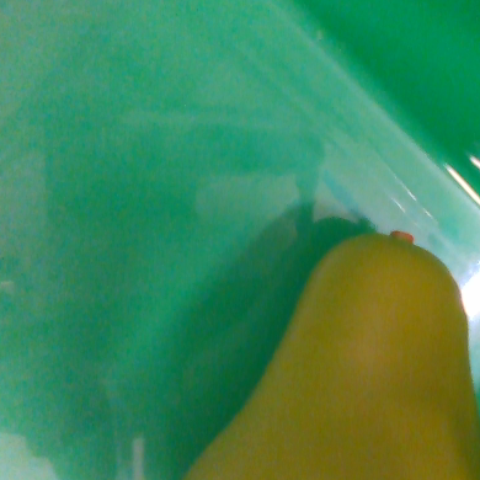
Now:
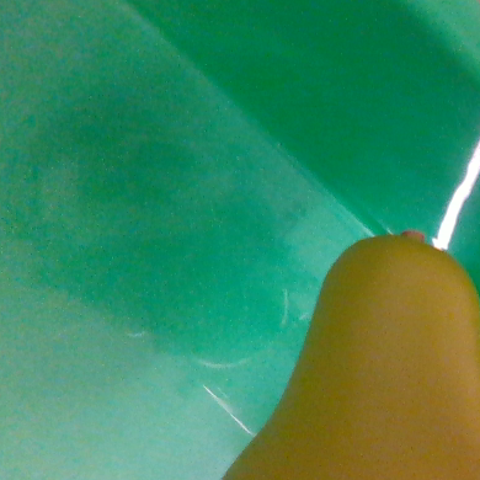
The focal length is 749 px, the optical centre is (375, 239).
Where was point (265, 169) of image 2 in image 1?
[299, 81]
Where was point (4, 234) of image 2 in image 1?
out of view
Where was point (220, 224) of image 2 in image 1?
[224, 173]
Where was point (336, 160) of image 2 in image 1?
[431, 53]
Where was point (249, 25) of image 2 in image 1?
out of view
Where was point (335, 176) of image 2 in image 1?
[420, 90]
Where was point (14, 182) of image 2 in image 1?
out of view
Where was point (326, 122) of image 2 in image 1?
out of view
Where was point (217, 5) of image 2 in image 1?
out of view
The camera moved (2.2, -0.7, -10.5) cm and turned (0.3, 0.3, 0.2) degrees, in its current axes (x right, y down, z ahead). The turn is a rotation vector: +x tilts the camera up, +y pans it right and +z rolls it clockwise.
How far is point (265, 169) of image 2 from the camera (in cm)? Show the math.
In image 1: (299, 81)
Lens distortion: small
Corrected for the turn = (299, 81) rotated by (-0.3, -0.3, -0.2) degrees = (295, 85)
Shift in y = 85 - 169 = -84 px
Pixels from centre = 85 - 239 = -154 px
Depth = (focal length × move down - pixels from centre × move ahead) / shift = (749 × (-0.7) - (-154) × (-10.5)) / (-84) = (-524.3 - 1617) / (-84) = -2141.3 / (-84) = 25.5 cm
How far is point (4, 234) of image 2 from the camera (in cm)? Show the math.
In image 1: out of view, so can't triangulate
Estimated depth ≈ 23.5 cm
